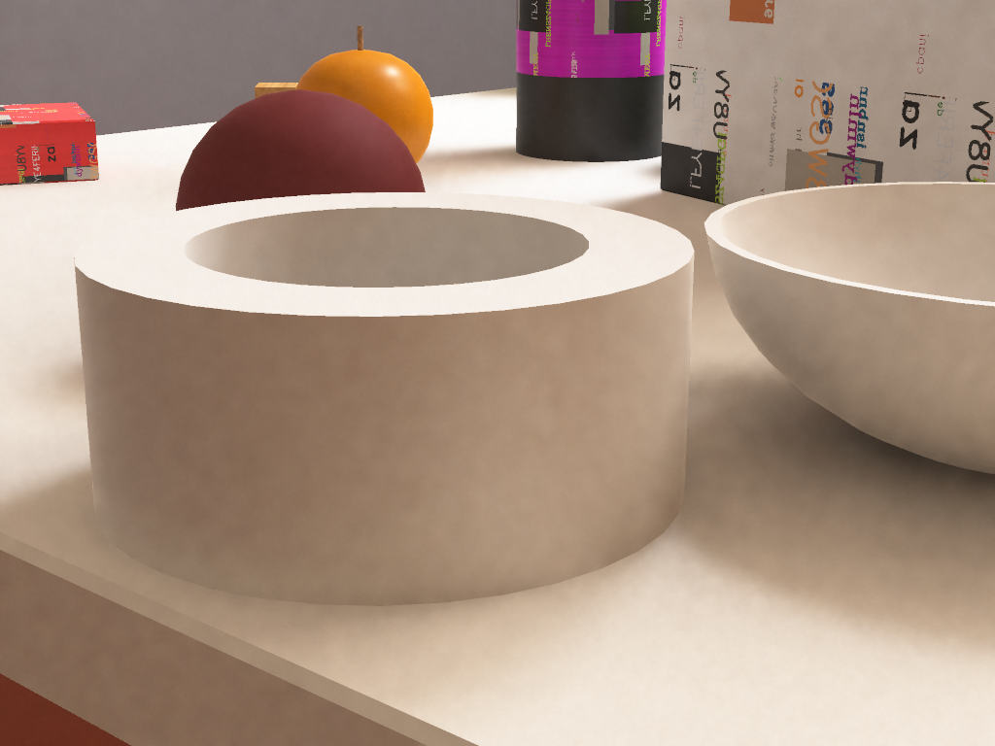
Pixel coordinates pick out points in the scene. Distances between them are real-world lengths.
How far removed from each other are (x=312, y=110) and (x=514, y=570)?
16.5 cm

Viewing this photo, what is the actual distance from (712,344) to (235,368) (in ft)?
0.62

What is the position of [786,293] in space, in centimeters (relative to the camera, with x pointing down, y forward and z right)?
(-1.5, 27.8, 5.4)

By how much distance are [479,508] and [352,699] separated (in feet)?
0.13

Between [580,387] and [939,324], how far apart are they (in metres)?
0.07

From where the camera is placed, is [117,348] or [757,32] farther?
[757,32]

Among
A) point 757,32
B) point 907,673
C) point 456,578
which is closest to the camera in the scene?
point 907,673

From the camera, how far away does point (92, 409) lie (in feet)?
0.85

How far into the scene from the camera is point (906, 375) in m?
0.27

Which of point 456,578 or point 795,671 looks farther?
point 456,578

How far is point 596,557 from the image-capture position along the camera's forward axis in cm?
25.0

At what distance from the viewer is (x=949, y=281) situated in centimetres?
37.1

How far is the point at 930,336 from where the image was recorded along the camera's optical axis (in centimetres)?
25.7

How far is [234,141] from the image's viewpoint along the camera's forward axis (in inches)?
14.23

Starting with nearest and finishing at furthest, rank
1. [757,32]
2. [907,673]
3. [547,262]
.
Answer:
1. [907,673]
2. [547,262]
3. [757,32]

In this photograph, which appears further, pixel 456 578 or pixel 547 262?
pixel 547 262

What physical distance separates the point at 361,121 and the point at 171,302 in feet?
0.48

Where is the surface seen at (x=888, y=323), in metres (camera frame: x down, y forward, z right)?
(-0.009, 0.261, 0.069)

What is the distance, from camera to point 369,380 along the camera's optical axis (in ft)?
0.74

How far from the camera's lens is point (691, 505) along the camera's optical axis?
0.916ft

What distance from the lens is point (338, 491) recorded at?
232 millimetres

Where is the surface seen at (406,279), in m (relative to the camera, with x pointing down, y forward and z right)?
(-0.020, 0.319, -0.020)

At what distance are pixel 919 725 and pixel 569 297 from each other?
83 millimetres
